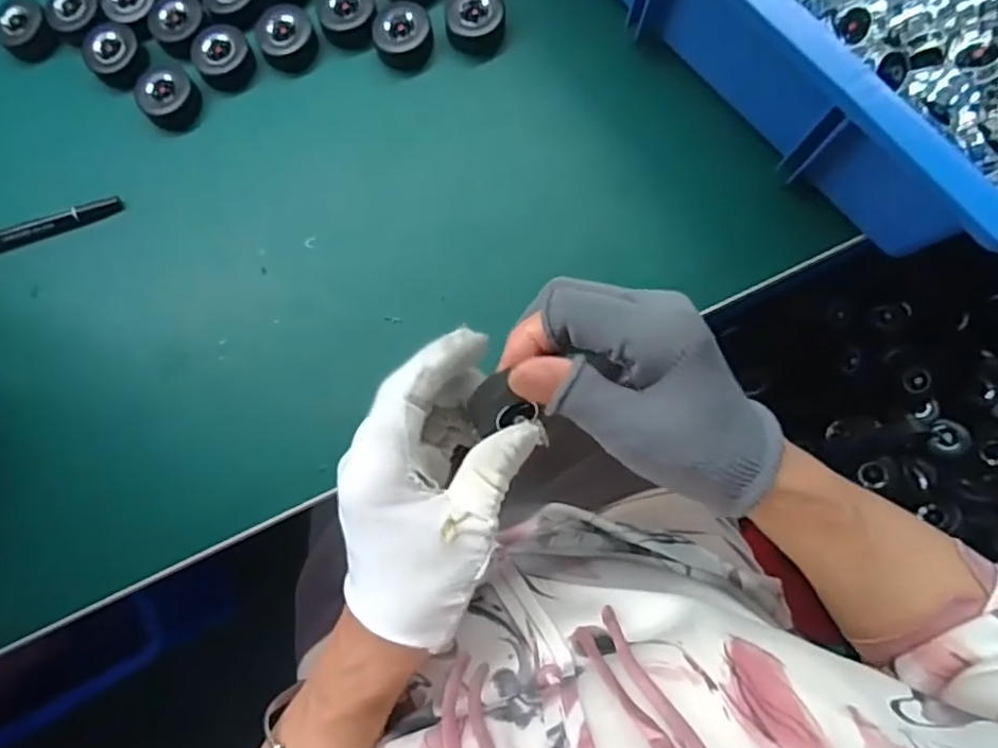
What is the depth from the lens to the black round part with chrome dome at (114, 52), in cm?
42.3
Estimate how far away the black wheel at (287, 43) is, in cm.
41.6
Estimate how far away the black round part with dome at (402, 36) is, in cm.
40.7
